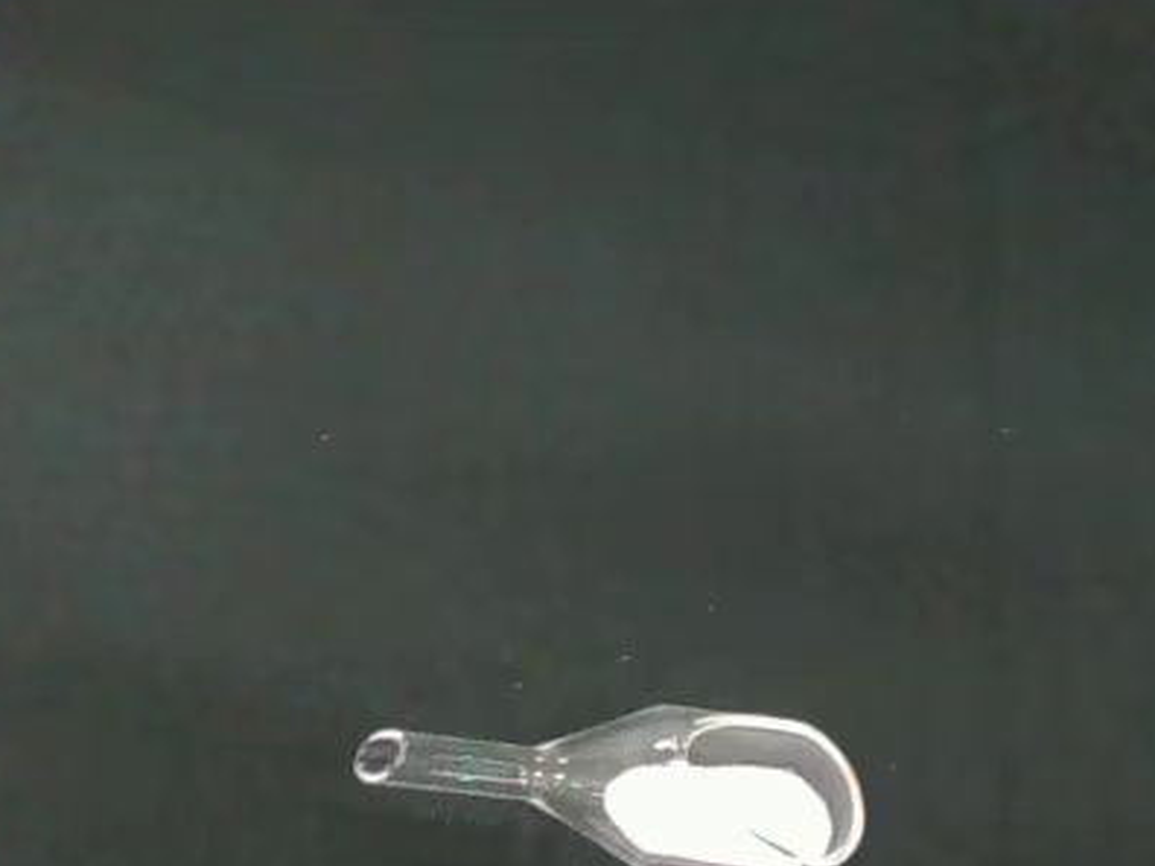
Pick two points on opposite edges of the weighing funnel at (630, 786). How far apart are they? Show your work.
Actual size ≈ 11.0 cm
Endpoints: (354, 756), (864, 813)
Size in the image = √((864 - 354)² + (813 - 756)²) = 513 px
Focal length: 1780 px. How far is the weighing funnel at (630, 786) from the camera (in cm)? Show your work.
Depth = focal length · actual size / size in the image = 1780 · 11.0 / 513 = 38.2 cm
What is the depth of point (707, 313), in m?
0.459
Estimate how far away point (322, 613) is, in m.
0.388
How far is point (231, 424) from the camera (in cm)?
40.7
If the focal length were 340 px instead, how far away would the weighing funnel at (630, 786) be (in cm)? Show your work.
Depth = focal length · actual size / size in the image = 340 · 11.0 / 513 = 7.3 cm
